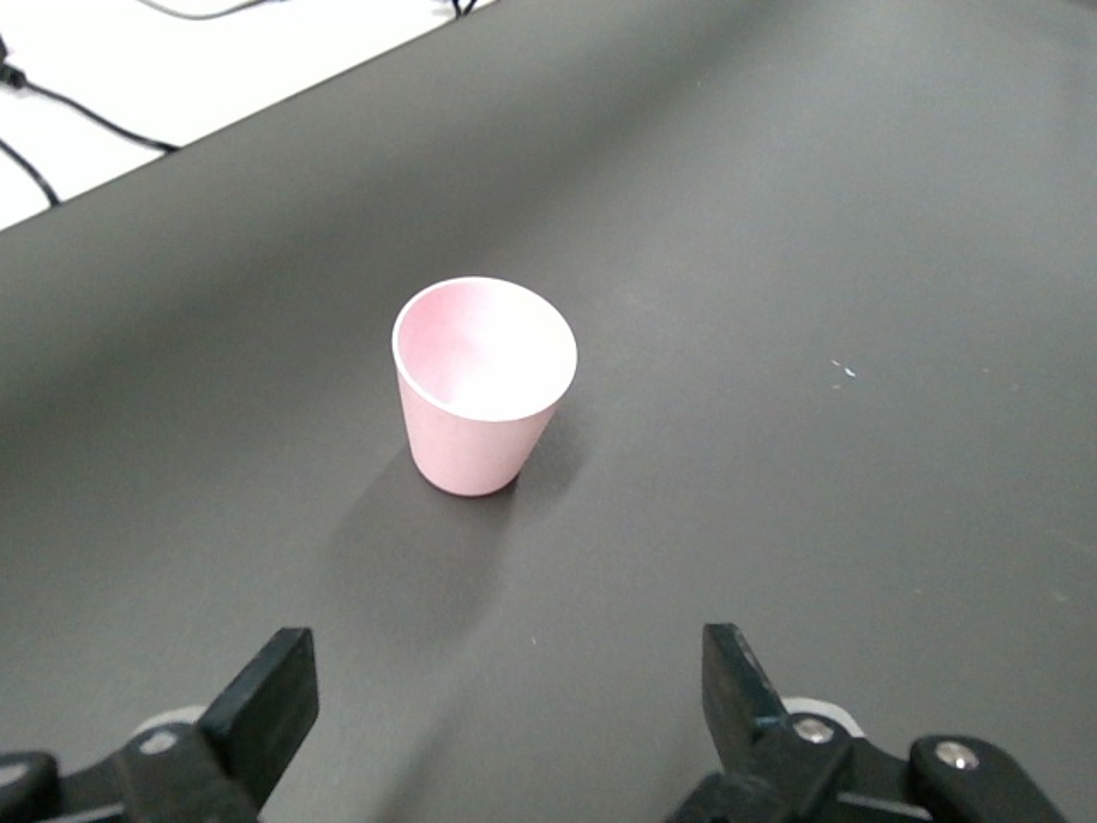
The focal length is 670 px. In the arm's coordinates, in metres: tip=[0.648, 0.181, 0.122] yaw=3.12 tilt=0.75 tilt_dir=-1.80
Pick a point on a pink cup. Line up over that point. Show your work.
Pink cup: at (485, 352)
Going straight down, the gripper lands at: (476, 757)
Offset right in the picture: about -0.009 m
Offset up in the picture: about 0.168 m
Picture right, in the arm's axes = (cos(yaw), sin(yaw)) = (cos(3.12), sin(3.12)) = (-1.000, 0.022)
Picture up, in the arm's axes = (-sin(yaw), cos(yaw)) = (-0.022, -1.000)
Move = offset right * picture right + offset up * picture up = -0.009 * (-1.000, 0.022) + 0.168 * (-0.022, -1.000) = (0.005, -0.168) m
Goal = tip + move = (0.648, 0.181) + (0.005, -0.168) = (0.653, 0.013) m
Distance to move = sqrt(0.005^2 + (-0.168)^2) = 0.168 m
Lined up before moving (within 0.02 m)? 0.168 >= 0.02, so no
